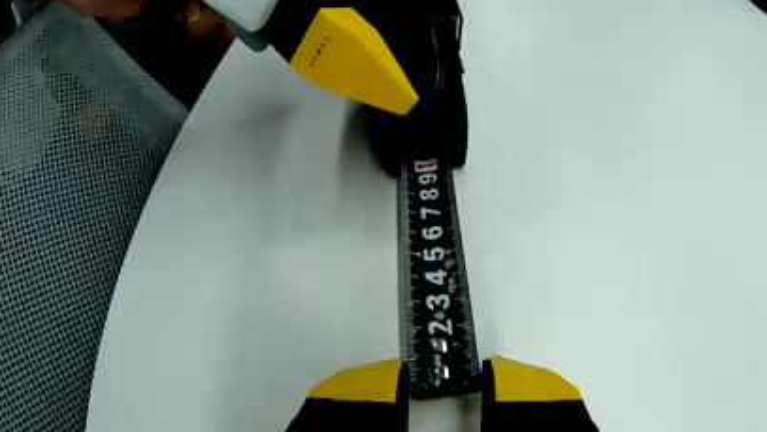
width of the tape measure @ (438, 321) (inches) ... 1.0
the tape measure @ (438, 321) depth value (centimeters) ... 12.6
